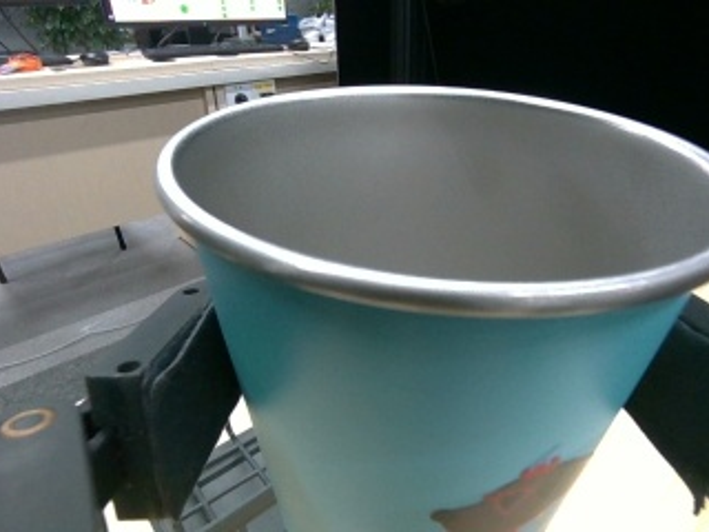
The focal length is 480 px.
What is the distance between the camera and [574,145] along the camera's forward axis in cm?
9.6

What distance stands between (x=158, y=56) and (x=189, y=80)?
22.6cm

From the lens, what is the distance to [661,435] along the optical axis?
7.9 centimetres

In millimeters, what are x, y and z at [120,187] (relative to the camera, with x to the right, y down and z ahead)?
(-674, -228, 1433)

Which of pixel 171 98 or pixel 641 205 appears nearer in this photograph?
pixel 641 205

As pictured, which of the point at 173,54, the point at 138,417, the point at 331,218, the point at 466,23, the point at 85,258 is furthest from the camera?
the point at 85,258

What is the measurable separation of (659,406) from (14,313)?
200.1 cm

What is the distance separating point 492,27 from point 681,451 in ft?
3.65

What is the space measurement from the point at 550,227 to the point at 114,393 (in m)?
0.09

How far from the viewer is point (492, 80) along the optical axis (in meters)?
1.08

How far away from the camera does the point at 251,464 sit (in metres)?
0.25

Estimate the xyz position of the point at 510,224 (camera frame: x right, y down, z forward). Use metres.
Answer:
(0.039, -0.010, 0.117)

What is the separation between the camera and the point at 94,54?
1.46 metres

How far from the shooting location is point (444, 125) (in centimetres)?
11.6

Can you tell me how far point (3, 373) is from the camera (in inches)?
55.38

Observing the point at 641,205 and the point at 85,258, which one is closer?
the point at 641,205

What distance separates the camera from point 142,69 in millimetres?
1368

